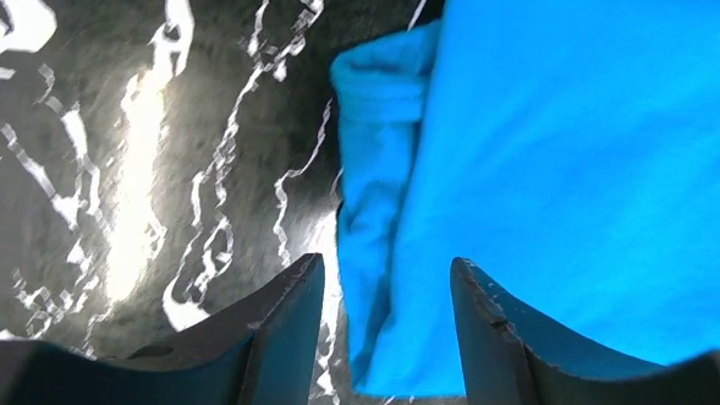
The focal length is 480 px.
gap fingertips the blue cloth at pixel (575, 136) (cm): 10.8
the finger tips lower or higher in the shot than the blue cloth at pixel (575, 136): lower
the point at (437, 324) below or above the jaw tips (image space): below
